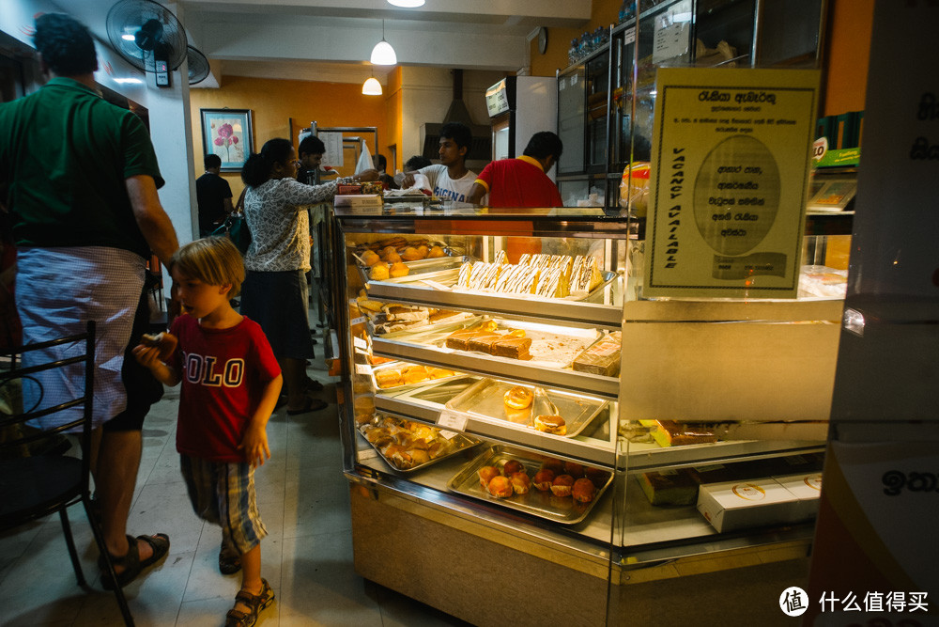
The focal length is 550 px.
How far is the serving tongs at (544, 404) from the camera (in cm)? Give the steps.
Edges: (537, 387), (537, 416)
Actual size ~ 11.3 cm
Apparent size = 416 - 387 = 29 px
Depth = focal length * actual size / apparent size = 550 * 11.3 / 29 = 214.3 cm
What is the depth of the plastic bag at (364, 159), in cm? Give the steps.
Edges: (364, 139), (364, 171)
Actual size ~ 28.8 cm
Apparent size = 171 - 139 = 32 px
Depth = focal length * actual size / apparent size = 550 * 28.8 / 32 = 495.0 cm
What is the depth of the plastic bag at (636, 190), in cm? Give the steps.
Edges: (640, 161), (636, 216)
Actual size ~ 13.6 cm
Apparent size = sqrt((640 - 636)**2 + (216 - 161)**2) = 55 px
Depth = focal length * actual size / apparent size = 550 * 13.6 / 55 = 136.0 cm
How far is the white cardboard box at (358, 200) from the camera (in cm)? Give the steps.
Edges: (333, 200), (383, 200)
Actual size ~ 19.7 cm
Apparent size = 383 - 333 = 50 px
Depth = focal length * actual size / apparent size = 550 * 19.7 / 50 = 216.7 cm
